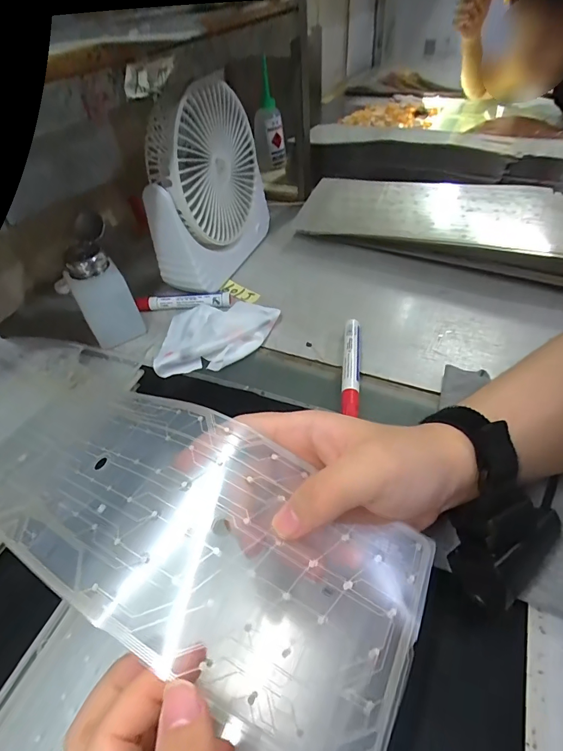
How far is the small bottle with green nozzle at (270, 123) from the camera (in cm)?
74.0
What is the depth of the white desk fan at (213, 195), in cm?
46.9
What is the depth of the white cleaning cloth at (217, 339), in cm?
42.3
